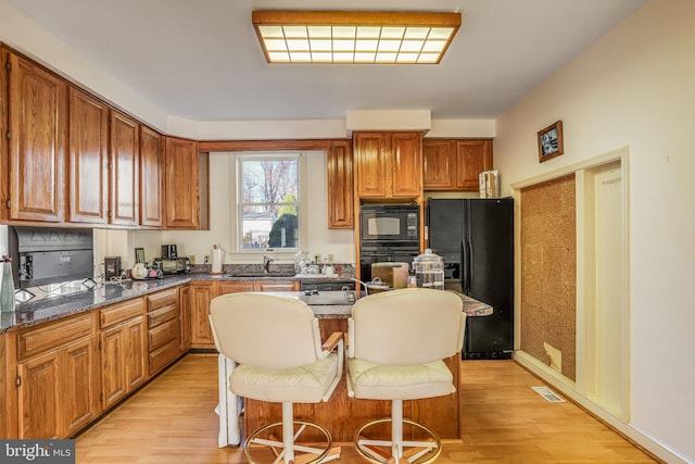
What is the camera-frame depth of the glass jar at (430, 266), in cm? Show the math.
Edge pixels: (427, 247), (427, 288)
Physical size across the line of sight: about 33.6 cm
Size in pixels = 288 - 247 = 41 px
Focal length: about 340 px
Depth = focal length * physical size / size in pixels = 340 * 33.6 / 41 = 278.6 cm
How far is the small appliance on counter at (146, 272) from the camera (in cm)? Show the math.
Edge pixels: (130, 272), (162, 272)
Physical size across the line of sight: about 34.7 cm
Size in pixels = 162 - 130 = 32 px
Depth = focal length * physical size / size in pixels = 340 * 34.7 / 32 = 368.7 cm
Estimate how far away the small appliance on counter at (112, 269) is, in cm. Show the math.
Edge pixels: (112, 256), (112, 279)
Physical size across the line of sight: about 22.9 cm
Size in pixels = 279 - 256 = 23 px
Depth = focal length * physical size / size in pixels = 340 * 22.9 / 23 = 338.5 cm
